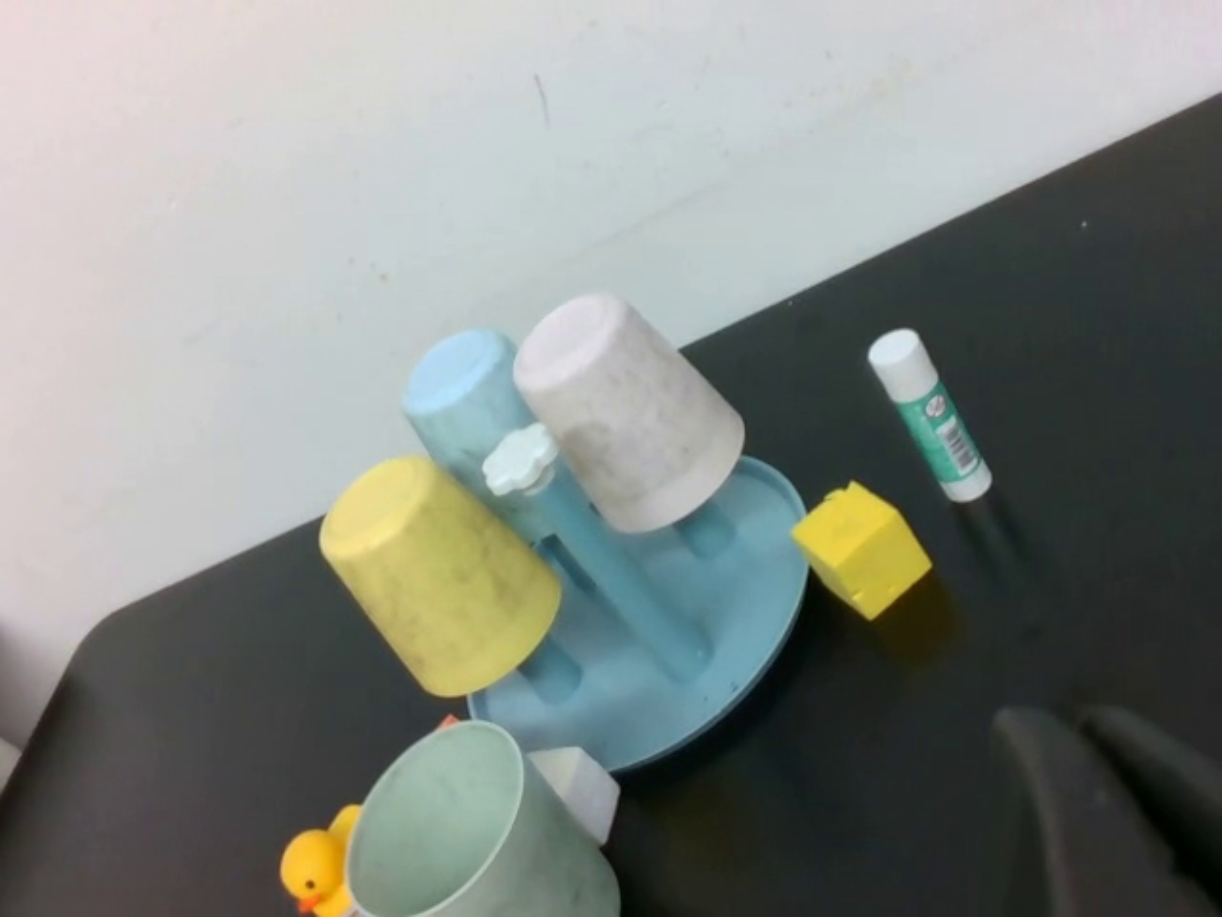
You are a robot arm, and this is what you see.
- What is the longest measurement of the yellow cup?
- 3.2 in
